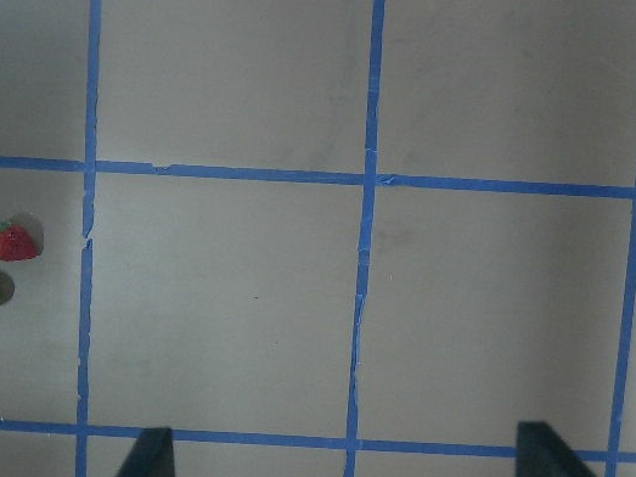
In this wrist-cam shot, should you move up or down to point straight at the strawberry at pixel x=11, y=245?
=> Up.
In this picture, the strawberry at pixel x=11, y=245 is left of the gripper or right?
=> Left.
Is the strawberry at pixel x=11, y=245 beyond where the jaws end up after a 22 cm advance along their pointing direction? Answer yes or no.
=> Yes.
